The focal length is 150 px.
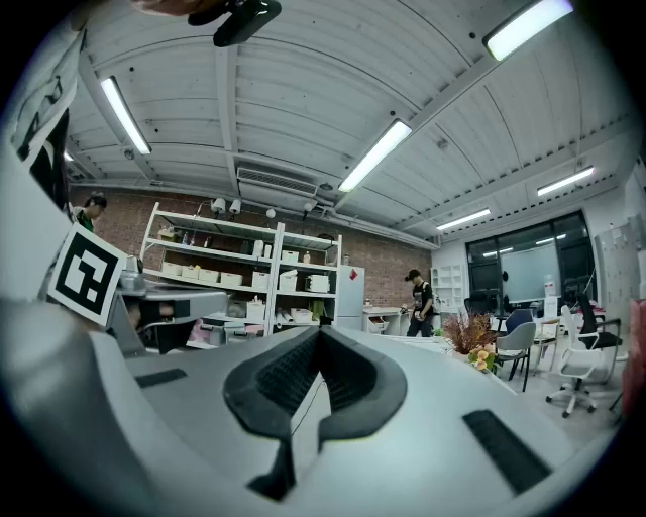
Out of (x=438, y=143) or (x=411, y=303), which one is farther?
(x=411, y=303)

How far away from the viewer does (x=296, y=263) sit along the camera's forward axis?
2175 mm

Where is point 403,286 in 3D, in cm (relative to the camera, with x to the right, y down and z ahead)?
(204.9, 84.3, 360.5)

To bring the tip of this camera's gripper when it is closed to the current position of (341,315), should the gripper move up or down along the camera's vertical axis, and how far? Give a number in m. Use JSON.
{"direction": "down", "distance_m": 0.919}

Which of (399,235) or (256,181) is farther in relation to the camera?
(399,235)

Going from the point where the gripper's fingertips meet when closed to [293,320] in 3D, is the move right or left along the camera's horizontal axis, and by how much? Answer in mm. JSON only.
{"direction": "left", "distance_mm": 399}

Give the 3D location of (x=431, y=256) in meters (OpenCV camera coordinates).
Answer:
(3.416, 0.113, 4.229)

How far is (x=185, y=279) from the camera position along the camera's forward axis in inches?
63.85

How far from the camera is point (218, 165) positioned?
206.0 centimetres

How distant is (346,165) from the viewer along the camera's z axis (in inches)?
80.42

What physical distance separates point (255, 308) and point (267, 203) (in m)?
1.856

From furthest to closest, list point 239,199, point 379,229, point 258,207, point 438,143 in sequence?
point 379,229 > point 258,207 > point 239,199 > point 438,143

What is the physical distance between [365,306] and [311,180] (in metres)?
2.590

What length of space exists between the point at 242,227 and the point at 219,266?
0.871 m

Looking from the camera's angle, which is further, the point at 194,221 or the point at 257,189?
the point at 257,189

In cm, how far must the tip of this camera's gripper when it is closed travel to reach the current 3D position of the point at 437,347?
100.7

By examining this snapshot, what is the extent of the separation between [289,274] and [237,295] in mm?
909

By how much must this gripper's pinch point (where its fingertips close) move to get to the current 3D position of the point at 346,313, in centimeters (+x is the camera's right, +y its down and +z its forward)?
(37.9, 90.1, 220.4)

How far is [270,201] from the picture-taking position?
2.587 metres

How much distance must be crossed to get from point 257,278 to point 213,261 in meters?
1.029

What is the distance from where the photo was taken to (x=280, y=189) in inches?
90.81

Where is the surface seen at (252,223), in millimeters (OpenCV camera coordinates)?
(-1302, -551, 2648)

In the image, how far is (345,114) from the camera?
1.298 meters

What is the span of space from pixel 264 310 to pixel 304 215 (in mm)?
1629

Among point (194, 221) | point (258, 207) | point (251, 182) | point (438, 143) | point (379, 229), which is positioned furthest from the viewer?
point (379, 229)

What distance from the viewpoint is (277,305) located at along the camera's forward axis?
2.477 m

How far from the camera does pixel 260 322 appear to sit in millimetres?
1789
